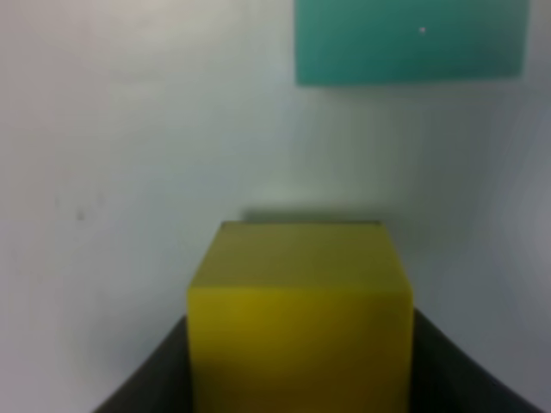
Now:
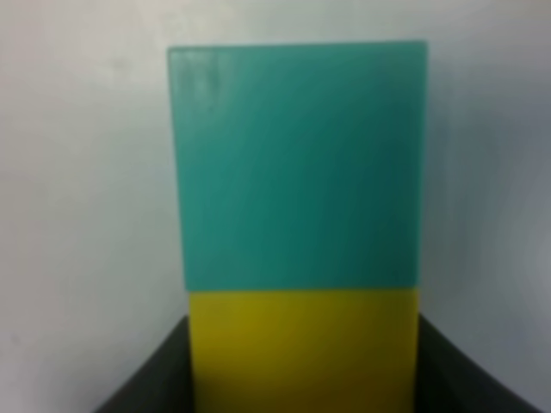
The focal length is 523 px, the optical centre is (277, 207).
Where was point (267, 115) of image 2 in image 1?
out of view
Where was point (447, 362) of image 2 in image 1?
on the gripper
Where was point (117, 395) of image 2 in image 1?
on the gripper
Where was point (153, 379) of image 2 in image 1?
on the gripper
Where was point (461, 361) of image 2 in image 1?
on the gripper
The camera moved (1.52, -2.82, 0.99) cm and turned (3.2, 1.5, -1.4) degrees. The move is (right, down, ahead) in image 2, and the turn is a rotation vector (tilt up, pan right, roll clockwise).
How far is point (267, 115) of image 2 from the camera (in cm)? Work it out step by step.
In image 1: out of view, so can't triangulate
Estimated depth ≈ 8.9 cm
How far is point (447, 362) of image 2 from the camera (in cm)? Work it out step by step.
In image 1: it moves with the camera, so can't triangulate
Estimated depth ≈ 10.0 cm
